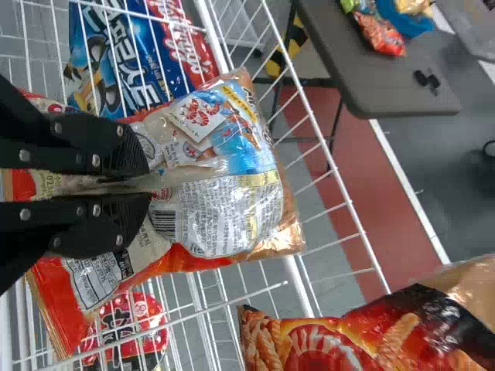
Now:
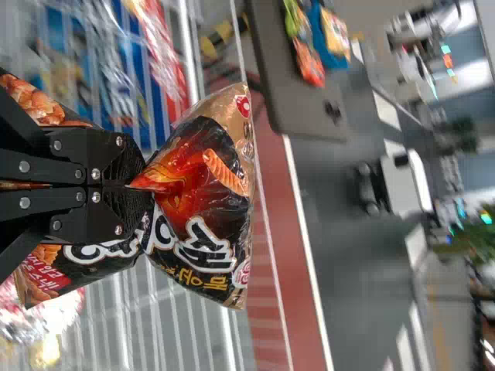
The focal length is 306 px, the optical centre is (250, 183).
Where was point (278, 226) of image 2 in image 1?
[397, 236]
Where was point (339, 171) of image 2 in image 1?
[460, 159]
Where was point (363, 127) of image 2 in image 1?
[478, 103]
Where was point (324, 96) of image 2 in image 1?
[411, 66]
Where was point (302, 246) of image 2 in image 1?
[436, 256]
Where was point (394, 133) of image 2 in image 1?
out of view
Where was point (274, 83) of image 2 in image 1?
[343, 64]
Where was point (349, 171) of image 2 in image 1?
[473, 157]
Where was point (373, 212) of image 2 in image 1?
out of view
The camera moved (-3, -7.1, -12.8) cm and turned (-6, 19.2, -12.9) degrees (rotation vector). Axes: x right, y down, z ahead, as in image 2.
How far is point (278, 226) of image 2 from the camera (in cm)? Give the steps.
Match in image 1: (397, 236)
Lens distortion: small
Corrected for the turn = (397, 236) rotated by (6, -19.2, 12.9) degrees = (274, 218)
Disparity in y = 218 − 226 = -8 px, too small to triangulate
Depth by eye ≈ 228.9 cm
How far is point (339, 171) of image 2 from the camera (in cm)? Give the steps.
Match in image 1: (460, 159)
Lens distortion: small
Corrected for the turn = (460, 159) rotated by (6, -19.2, 12.9) degrees = (338, 163)
Disparity in y = 163 − 171 = -8 px, too small to triangulate
Depth by eye ≈ 348.3 cm
